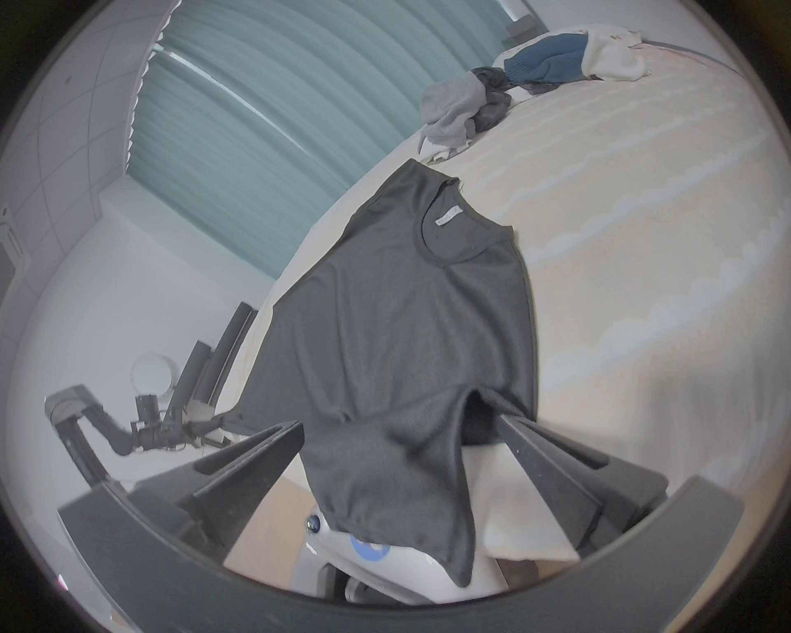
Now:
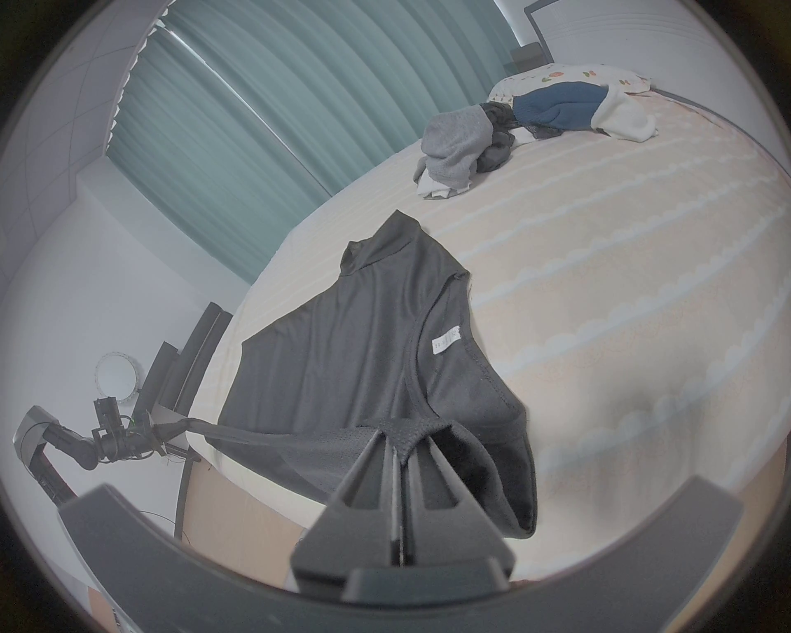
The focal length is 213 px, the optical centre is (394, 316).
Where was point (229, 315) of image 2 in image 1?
[257, 312]
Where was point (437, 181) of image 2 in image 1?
[436, 144]
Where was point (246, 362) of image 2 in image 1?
[267, 340]
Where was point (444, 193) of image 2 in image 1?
[444, 154]
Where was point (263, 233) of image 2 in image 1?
[287, 232]
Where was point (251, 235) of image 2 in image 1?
[275, 235]
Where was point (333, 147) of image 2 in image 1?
[345, 141]
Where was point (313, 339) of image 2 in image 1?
[323, 302]
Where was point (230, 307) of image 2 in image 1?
[258, 304]
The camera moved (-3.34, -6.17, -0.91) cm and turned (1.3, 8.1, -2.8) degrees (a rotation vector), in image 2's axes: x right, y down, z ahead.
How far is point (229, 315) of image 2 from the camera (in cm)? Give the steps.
In image 1: (257, 312)
Lens distortion: too large to triangulate
Depth ≈ 200.3 cm
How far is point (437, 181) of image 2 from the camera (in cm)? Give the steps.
In image 1: (436, 144)
Lens distortion: too large to triangulate
Depth ≈ 35.8 cm
